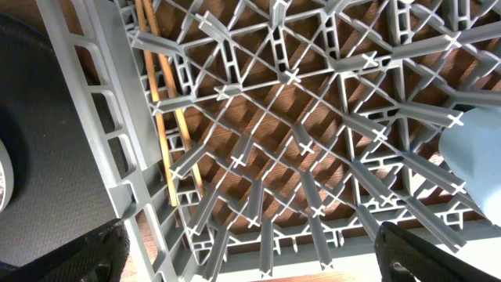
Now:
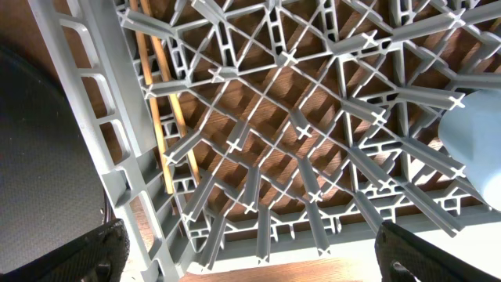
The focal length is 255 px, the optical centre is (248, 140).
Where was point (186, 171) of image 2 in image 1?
[190, 184]
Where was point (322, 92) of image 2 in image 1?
[324, 107]
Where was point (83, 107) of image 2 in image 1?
[92, 123]
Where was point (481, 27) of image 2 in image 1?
[478, 45]
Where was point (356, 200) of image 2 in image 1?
[358, 213]
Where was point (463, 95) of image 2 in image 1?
[461, 113]
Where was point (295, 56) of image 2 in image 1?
[298, 74]
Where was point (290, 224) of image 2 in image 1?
[293, 237]
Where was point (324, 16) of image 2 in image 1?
[325, 34]
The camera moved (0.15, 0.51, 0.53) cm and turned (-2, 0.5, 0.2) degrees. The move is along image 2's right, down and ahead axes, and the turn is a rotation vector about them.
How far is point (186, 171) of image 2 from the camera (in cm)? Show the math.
In image 1: (190, 184)
Lens distortion: small
Without the rotation = (190, 184) rotated by (2, -0.5, -0.2) degrees = (188, 175)
Shift in y = 175 − 171 = 4 px, too small to triangulate
Depth by eye ≈ 29.7 cm
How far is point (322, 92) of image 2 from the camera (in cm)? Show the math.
In image 1: (324, 107)
Lens distortion: small
Without the rotation = (324, 107) rotated by (2, -0.5, -0.2) degrees = (322, 98)
Shift in y = 98 − 92 = 6 px, too small to triangulate
Depth by eye ≈ 26.5 cm
